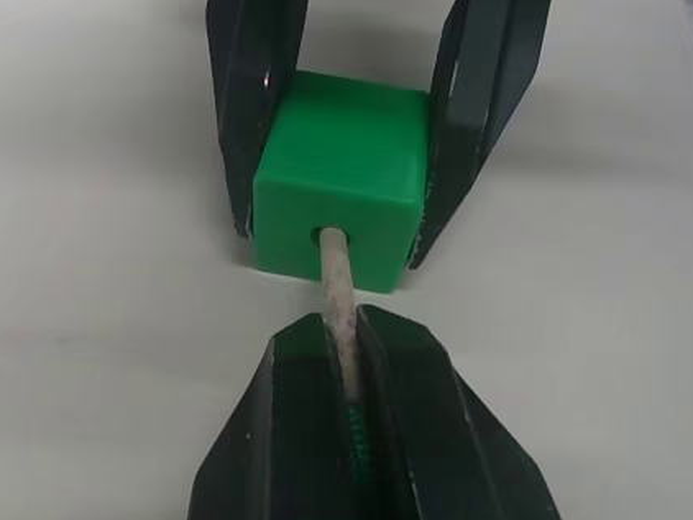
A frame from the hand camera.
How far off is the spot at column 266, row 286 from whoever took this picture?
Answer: The z-distance from the camera to the spot at column 266, row 286 is 125 millimeters.
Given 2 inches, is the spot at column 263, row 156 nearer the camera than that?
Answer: No
